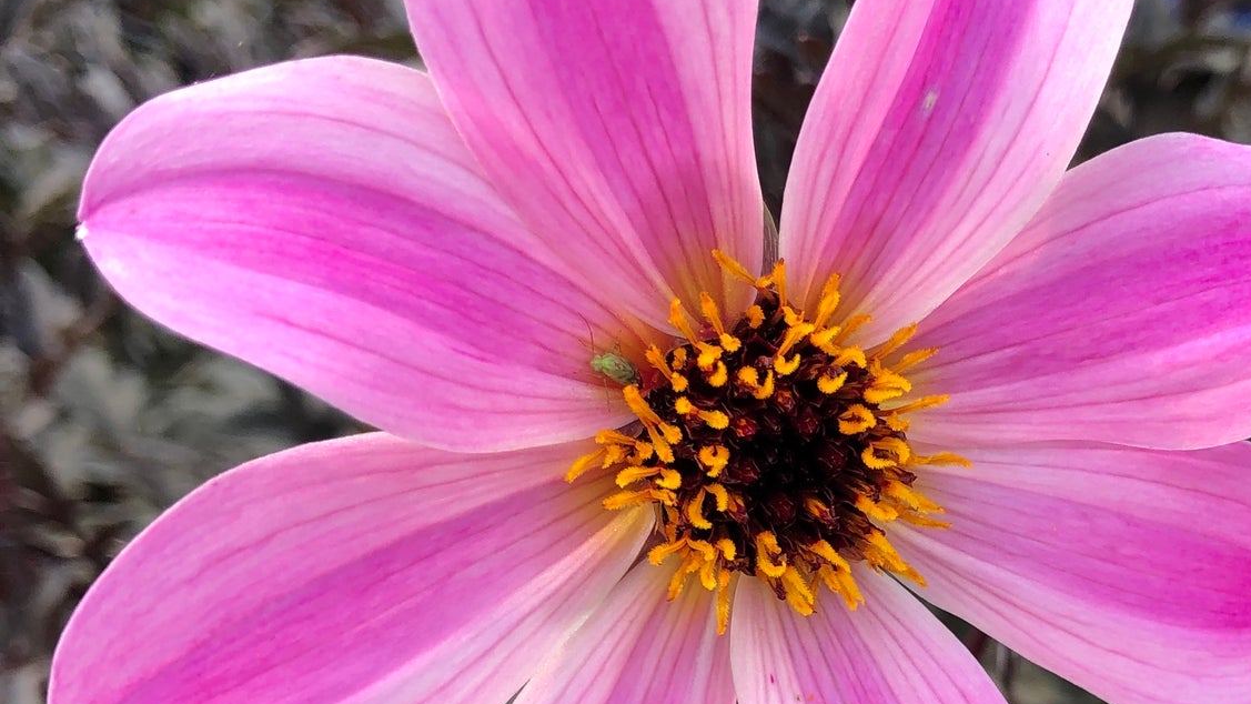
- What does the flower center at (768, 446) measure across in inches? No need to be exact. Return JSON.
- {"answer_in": 1}
